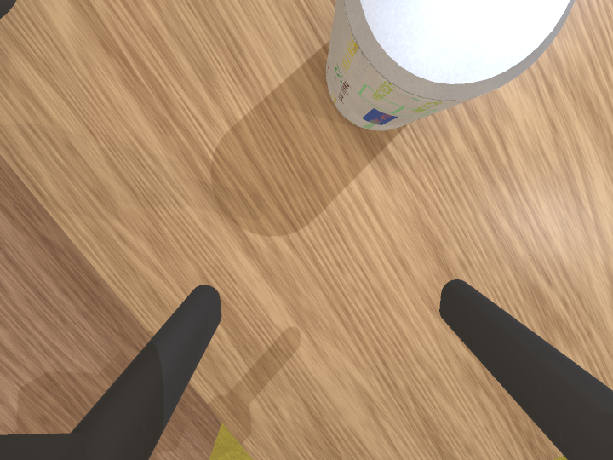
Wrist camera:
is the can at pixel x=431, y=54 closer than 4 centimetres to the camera No.
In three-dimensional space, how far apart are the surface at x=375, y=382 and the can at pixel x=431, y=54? 24.6 centimetres.
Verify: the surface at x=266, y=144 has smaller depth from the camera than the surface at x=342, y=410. Yes.
